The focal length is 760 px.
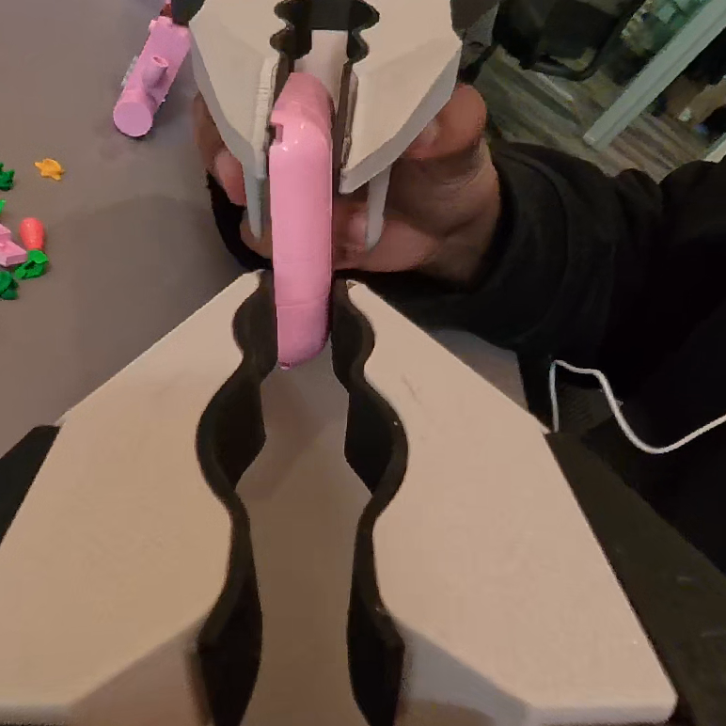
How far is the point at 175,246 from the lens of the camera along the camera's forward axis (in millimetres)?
287

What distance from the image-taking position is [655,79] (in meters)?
3.860

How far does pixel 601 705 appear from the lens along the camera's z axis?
66 mm

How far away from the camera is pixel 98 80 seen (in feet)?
1.078

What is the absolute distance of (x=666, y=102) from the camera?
487.3 centimetres

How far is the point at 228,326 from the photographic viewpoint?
114 millimetres

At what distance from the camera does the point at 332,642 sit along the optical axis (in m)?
0.218
